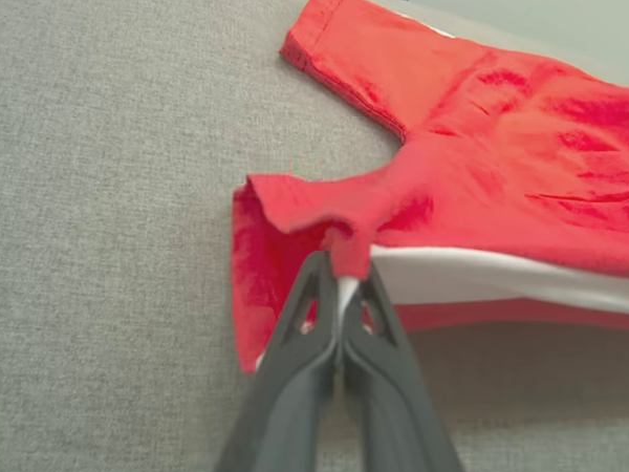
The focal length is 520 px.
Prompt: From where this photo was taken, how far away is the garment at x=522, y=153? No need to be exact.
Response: 32 centimeters.

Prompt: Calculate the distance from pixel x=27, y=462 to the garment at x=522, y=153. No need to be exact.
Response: 30 centimeters.

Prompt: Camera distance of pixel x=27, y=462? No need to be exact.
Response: 15 centimeters.

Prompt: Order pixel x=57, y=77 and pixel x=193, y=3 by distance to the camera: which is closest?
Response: Pixel x=57, y=77.

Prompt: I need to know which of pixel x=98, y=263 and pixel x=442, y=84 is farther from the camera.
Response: Pixel x=442, y=84.

